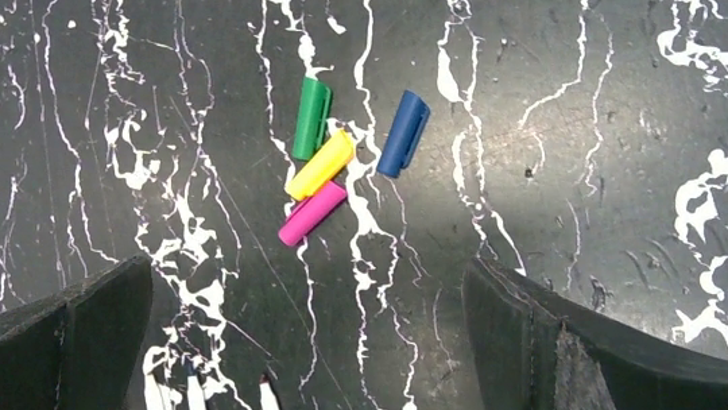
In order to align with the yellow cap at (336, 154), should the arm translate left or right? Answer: Right.
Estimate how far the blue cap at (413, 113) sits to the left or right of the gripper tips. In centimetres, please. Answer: Right 4.7 centimetres.
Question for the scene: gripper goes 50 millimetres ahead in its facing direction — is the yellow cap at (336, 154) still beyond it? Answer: Yep.
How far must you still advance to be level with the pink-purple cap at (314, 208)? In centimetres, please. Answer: 8.9 centimetres.
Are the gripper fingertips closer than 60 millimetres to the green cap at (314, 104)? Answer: Nope.
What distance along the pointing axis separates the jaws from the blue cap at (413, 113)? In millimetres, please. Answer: 114 millimetres.
